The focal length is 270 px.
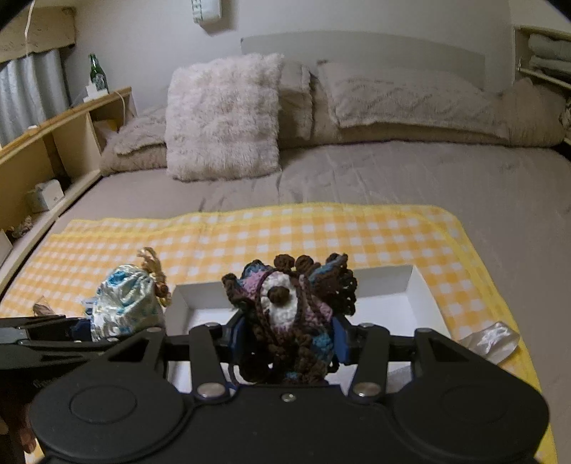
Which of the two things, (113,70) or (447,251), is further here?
(113,70)

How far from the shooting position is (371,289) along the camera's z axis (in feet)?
1.096

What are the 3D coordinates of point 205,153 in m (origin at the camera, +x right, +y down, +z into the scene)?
(-0.227, -0.248, 0.645)

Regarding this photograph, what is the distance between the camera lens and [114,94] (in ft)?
2.672

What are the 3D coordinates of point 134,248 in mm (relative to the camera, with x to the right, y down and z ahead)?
(-327, 2, 487)

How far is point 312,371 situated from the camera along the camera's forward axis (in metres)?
0.112

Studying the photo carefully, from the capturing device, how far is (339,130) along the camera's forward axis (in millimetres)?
758

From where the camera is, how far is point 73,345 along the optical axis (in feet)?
0.350

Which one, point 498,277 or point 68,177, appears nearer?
point 498,277

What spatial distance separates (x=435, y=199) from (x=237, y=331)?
1.767 feet

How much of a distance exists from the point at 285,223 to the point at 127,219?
0.406 metres

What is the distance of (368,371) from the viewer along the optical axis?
6.3 centimetres

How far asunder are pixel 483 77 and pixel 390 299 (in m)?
1.339

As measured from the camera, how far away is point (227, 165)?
644 millimetres

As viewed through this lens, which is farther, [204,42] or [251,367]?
[204,42]

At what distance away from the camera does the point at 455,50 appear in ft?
2.619

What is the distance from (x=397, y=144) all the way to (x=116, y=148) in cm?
96.0

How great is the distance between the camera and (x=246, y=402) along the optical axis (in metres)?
0.053

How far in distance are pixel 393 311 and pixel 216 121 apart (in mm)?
603

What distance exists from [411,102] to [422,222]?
50.8cm

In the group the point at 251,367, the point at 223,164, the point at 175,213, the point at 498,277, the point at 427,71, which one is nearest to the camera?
the point at 251,367

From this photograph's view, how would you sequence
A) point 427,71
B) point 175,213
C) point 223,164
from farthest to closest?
point 427,71, point 223,164, point 175,213

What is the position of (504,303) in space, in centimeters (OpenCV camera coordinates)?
(31.1, 8.3, 29.1)
